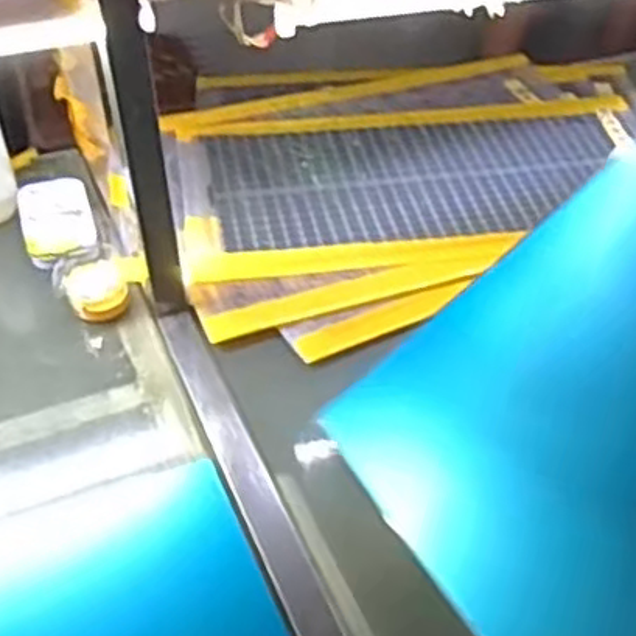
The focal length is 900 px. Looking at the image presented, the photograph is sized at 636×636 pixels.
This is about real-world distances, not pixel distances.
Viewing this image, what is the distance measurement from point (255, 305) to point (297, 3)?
27.2 cm

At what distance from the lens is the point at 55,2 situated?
2.219 ft

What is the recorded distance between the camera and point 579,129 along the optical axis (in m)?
1.051

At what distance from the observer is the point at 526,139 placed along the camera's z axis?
3.419 ft

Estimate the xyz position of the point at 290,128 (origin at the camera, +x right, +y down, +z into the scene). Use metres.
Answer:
(-0.028, -0.214, 1.053)

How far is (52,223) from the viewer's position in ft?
2.920

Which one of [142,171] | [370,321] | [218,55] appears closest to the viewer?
[142,171]

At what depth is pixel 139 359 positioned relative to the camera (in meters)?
0.797

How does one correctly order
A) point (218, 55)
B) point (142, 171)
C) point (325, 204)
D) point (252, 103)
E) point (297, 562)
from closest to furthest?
point (297, 562)
point (142, 171)
point (325, 204)
point (252, 103)
point (218, 55)

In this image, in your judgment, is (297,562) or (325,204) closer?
(297,562)

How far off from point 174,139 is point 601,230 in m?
0.490

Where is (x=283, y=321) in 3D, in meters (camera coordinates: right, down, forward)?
(-0.029, 0.004, 0.821)

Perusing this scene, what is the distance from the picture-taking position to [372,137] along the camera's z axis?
1.045 m

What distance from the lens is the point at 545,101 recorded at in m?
1.096

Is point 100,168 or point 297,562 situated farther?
point 100,168

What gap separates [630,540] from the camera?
85.1 cm

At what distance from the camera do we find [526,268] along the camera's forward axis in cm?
77.3

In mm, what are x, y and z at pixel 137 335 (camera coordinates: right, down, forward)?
(-156, 17, 814)

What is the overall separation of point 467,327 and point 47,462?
1.172 feet

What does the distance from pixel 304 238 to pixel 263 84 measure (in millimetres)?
330

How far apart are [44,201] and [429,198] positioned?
0.382m

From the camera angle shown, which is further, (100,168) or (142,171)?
(100,168)

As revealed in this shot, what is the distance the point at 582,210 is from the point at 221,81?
0.576m
